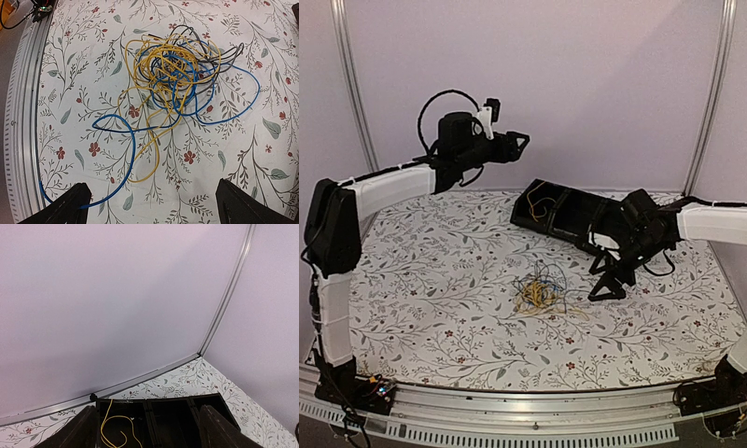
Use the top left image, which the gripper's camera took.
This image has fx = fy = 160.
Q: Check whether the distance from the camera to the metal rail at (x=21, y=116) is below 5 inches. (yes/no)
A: No.
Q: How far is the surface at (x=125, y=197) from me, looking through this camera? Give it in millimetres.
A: The camera is 177 millimetres from the surface at (x=125, y=197).
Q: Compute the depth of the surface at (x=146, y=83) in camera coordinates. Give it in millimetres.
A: 207 millimetres.
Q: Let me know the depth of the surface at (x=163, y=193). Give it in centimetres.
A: It's 17.0 centimetres away.
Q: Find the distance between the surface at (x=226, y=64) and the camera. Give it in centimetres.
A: It's roughly 19.2 centimetres from the lens.
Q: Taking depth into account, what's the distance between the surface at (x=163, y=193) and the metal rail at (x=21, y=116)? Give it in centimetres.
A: The distance is about 29.9 centimetres.
